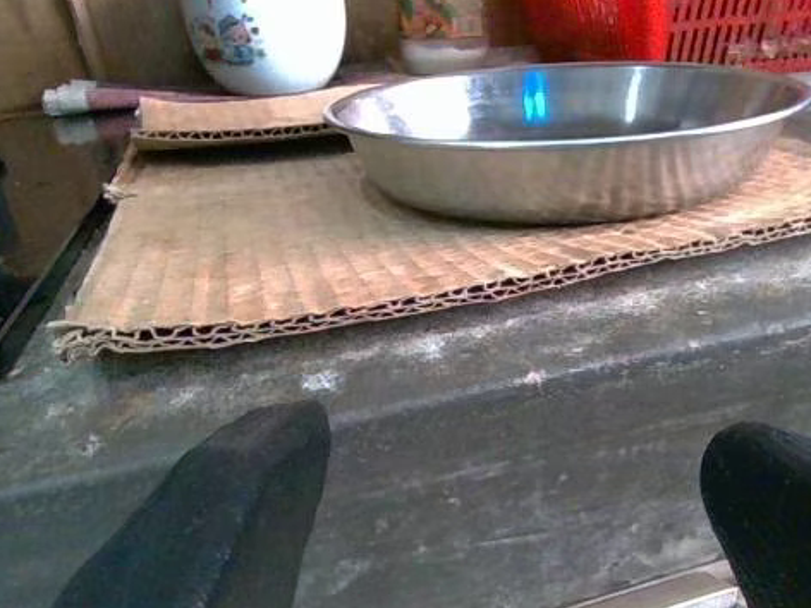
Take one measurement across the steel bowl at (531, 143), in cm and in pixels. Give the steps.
Actual size: about 12.8 cm
Edges: (353, 143), (772, 143)
Size in the image = 772 - 353 = 419 px
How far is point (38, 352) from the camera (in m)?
0.167
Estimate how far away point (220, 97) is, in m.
0.512
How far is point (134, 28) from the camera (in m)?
0.555
